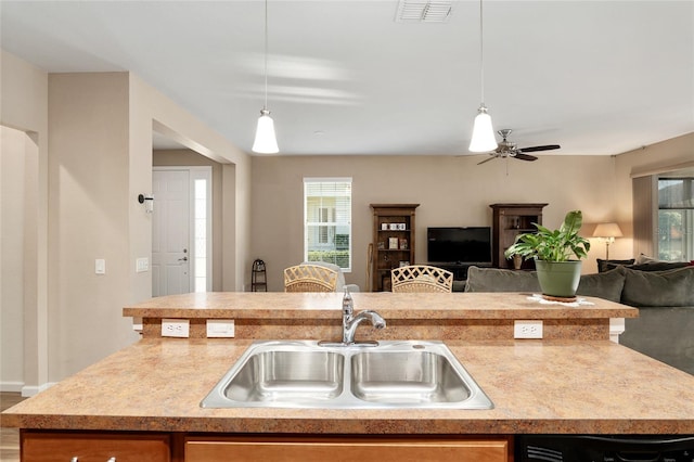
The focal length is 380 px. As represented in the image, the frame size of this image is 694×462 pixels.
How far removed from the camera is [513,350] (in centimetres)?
147

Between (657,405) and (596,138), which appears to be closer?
(657,405)

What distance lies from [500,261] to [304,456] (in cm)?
618

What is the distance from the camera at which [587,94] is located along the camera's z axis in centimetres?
379

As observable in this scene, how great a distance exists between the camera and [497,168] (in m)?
6.84

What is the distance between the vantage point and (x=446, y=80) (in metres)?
3.42

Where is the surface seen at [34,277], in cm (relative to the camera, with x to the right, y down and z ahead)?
(-258, 38, 314)

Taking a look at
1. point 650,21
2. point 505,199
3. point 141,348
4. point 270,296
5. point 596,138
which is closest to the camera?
point 141,348

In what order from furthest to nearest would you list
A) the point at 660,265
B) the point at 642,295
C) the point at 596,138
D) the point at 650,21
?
1. the point at 596,138
2. the point at 660,265
3. the point at 642,295
4. the point at 650,21

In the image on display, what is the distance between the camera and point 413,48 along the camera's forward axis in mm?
2807

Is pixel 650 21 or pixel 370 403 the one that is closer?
pixel 370 403

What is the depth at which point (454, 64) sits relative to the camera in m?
3.09

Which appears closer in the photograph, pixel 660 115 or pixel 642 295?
pixel 642 295

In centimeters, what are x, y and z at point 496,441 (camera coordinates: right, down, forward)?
(38, 54, 97)

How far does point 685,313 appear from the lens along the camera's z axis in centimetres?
306

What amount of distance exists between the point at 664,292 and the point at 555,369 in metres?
2.61

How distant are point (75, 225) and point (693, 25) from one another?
4799mm

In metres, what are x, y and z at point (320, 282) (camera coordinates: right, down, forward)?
(-0.22, 0.43, 3.17)

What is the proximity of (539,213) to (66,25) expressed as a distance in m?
6.53

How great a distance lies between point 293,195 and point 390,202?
176 cm

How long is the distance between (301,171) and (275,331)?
5493mm

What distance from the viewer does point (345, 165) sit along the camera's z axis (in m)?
6.85

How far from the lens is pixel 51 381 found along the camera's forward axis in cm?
318
